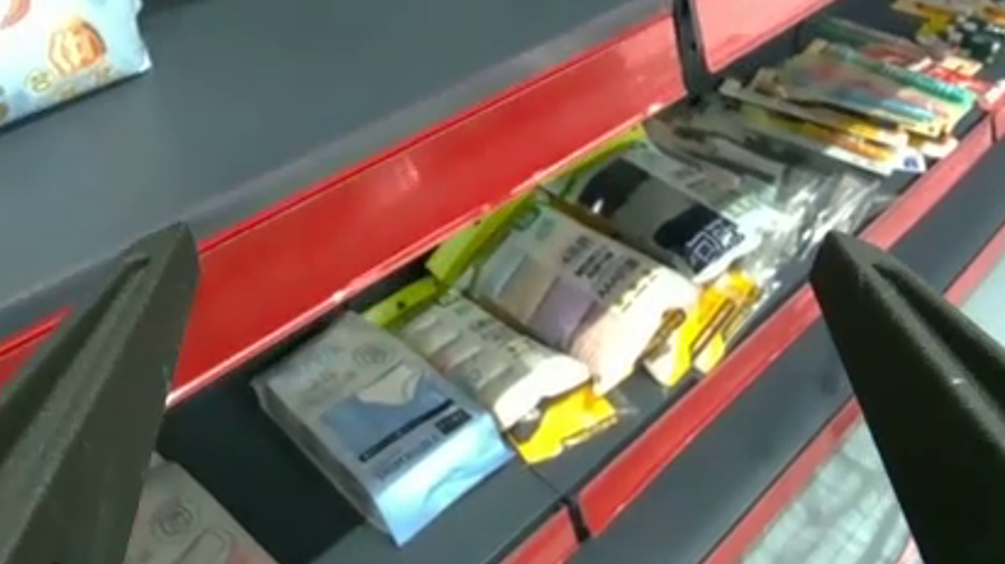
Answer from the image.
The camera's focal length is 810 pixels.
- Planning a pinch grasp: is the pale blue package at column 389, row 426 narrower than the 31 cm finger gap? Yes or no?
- yes
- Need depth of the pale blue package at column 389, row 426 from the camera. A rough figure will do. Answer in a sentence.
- The pale blue package at column 389, row 426 has a depth from the camera of 66 cm.
